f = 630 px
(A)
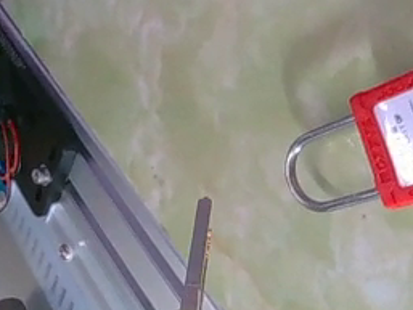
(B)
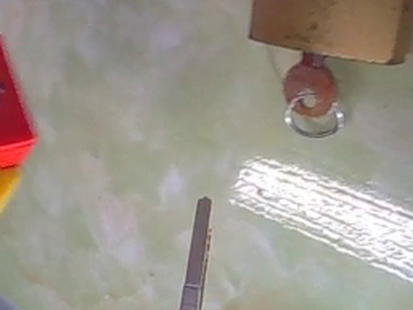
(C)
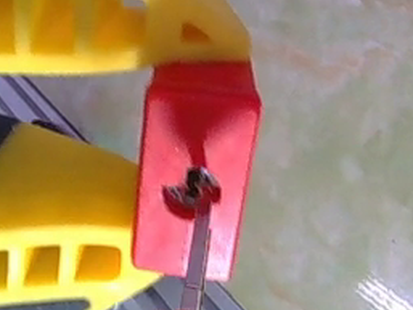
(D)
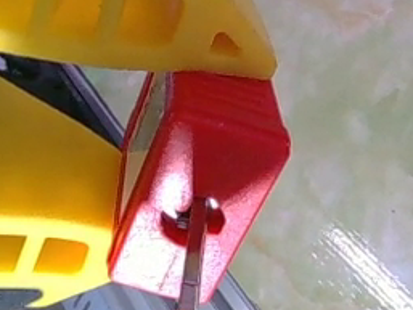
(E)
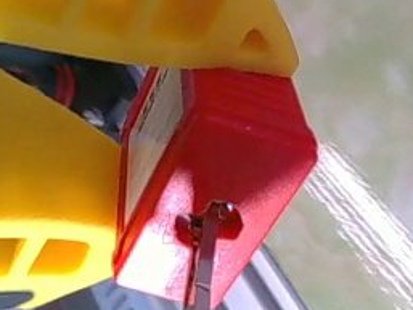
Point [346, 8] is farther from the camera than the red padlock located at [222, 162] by 22.2 centimetres.
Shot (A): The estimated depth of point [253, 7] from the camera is 26.2 centimetres.
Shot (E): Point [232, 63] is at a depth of 9.9 centimetres.
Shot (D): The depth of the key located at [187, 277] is 9.6 centimetres.
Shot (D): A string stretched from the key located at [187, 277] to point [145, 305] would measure 31.6 centimetres.
